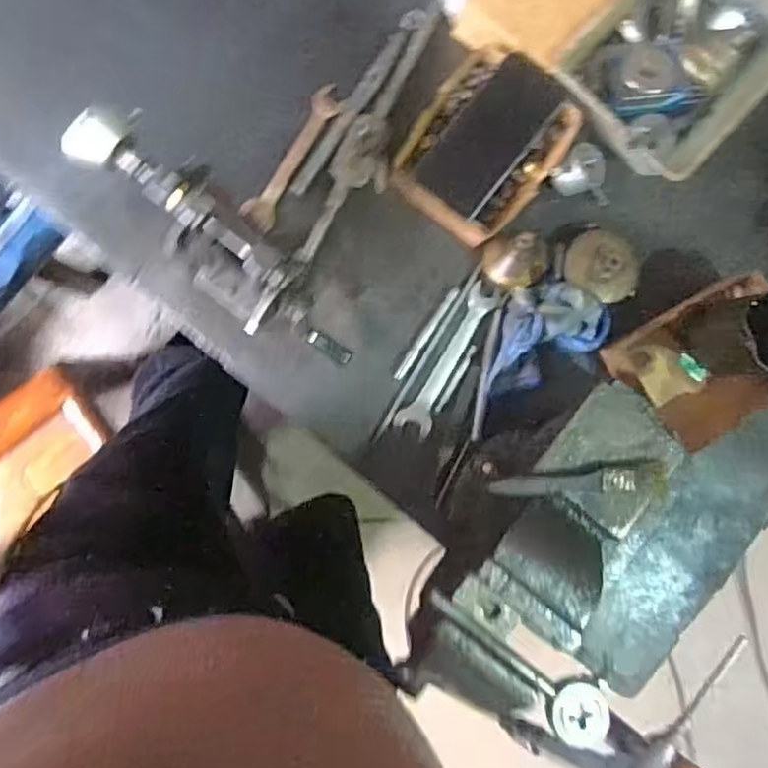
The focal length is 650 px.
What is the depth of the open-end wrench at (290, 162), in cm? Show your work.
Opposite edges: (334, 84), (252, 224)
Actual size parallel to the image plane ≈ 16.9 cm
Apparent size = √((334 - 252)² + (224 - 84)²) = 162 px
Depth = focal length × actual size / apparent size = 650 × 16.9 / 162 = 67.8 cm
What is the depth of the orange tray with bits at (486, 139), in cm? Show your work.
Opposite edges: (541, 69), (429, 218)
Actual size parallel to the image plane ≈ 19.1 cm
Apparent size = √((541 - 429)² + (218 - 69)²) = 186 px
Depth = focal length × actual size / apparent size = 650 × 19.1 / 186 = 66.7 cm
